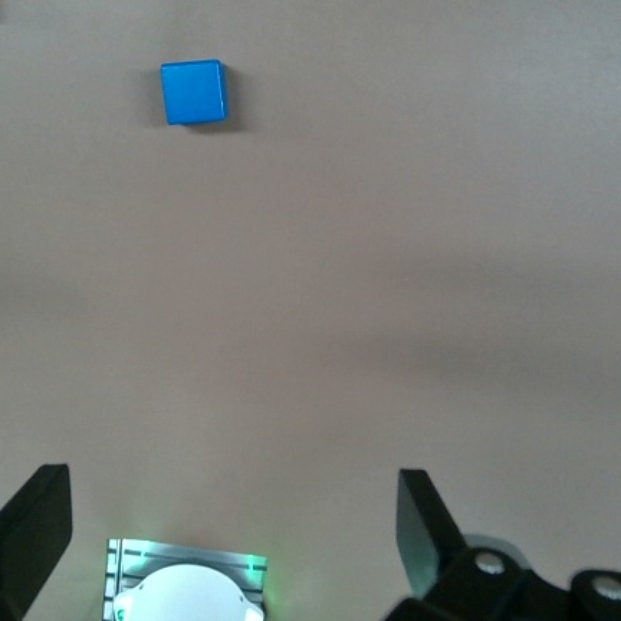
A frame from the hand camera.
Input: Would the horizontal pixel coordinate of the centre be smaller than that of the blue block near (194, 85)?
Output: no
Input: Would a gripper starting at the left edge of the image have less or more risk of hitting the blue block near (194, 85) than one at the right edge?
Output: more
